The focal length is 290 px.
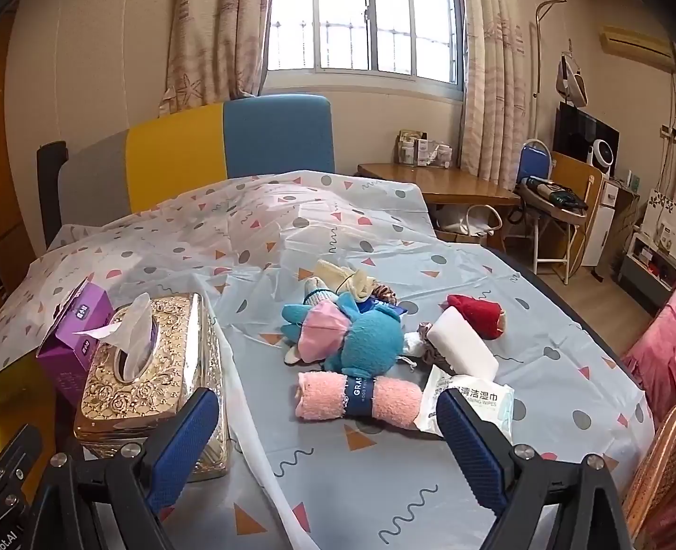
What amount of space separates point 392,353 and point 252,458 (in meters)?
0.166

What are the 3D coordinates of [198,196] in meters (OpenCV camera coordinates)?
(-0.449, -0.265, 0.845)

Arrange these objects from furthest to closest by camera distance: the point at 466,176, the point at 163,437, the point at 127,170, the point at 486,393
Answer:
the point at 466,176
the point at 127,170
the point at 486,393
the point at 163,437

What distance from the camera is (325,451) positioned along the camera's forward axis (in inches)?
9.10

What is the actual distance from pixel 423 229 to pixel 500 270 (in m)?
0.303

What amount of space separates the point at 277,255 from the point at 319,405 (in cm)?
28.3

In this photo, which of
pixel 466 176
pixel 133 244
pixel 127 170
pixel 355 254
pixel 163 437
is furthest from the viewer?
pixel 466 176

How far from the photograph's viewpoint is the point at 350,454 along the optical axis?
0.229 metres

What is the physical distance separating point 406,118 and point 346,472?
146.0 centimetres

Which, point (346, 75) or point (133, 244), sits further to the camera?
point (346, 75)

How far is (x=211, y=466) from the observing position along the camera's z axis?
184 mm

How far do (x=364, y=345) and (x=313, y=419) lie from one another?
0.090 metres

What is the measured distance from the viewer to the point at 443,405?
3.94 inches

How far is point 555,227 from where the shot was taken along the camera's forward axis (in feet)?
4.951

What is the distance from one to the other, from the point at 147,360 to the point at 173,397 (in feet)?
0.152

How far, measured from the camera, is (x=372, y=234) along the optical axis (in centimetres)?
60.7

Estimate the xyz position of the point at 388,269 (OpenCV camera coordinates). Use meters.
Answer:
(0.090, -0.011, 0.511)

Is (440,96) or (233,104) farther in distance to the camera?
(440,96)

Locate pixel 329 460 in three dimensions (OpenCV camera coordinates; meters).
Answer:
(-0.006, 0.166, 0.224)

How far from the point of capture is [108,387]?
0.160 meters

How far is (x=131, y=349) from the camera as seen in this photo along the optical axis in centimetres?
16.9

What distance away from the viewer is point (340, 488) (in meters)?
0.198

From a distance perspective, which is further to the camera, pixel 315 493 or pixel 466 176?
pixel 466 176
